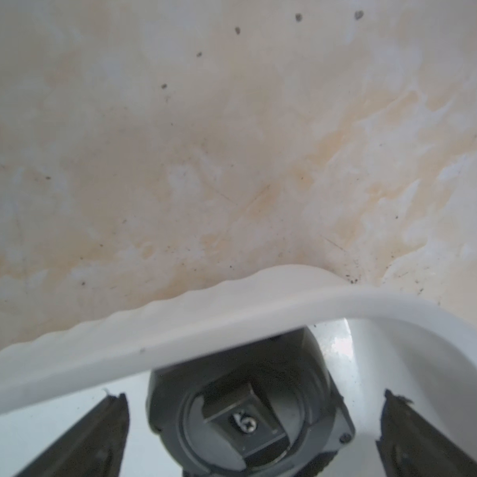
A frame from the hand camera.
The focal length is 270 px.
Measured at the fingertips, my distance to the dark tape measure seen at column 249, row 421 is 1 cm.
